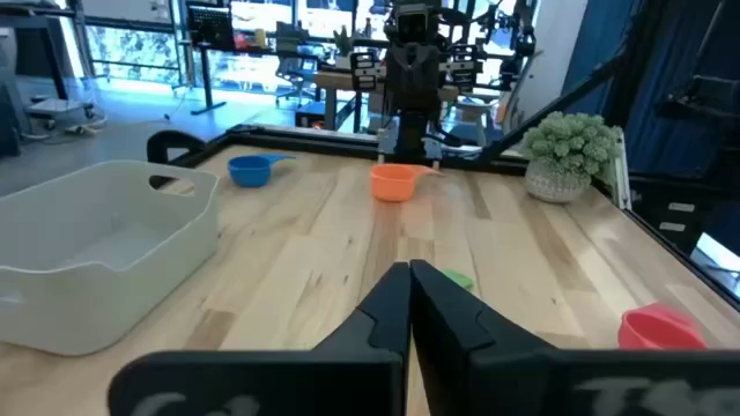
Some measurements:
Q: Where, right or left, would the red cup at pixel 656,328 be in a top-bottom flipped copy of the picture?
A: right
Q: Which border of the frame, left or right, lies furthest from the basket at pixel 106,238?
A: right
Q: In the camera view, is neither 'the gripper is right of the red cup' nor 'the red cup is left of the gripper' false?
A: no
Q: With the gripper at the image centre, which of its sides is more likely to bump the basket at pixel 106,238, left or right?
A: left
